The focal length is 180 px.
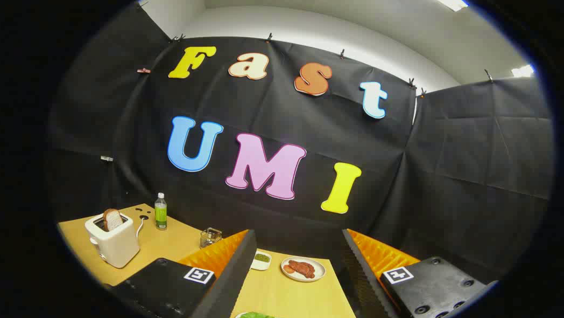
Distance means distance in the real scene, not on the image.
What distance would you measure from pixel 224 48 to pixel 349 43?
0.857 m

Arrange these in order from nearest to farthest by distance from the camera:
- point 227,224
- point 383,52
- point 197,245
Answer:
point 197,245, point 227,224, point 383,52

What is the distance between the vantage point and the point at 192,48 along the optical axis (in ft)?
2.838

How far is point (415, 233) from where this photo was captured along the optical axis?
2.022ft

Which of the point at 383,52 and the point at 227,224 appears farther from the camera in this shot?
the point at 383,52

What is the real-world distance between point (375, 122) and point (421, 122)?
12.73 inches

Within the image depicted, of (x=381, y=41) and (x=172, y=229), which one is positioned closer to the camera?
(x=172, y=229)

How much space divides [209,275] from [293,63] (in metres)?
1.052

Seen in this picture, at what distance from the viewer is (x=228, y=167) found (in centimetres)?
83.6

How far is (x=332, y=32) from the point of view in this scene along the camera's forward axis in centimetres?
95.0

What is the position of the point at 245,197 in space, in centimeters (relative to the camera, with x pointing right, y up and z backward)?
(-18.3, -21.3, -83.1)

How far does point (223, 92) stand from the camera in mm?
850

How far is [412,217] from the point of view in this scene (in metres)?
0.679

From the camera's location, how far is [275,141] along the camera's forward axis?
84.2 centimetres

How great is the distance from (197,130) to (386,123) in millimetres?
1036

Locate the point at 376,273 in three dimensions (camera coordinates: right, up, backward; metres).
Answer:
(0.049, -0.071, -0.065)

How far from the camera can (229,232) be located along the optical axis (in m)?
0.823
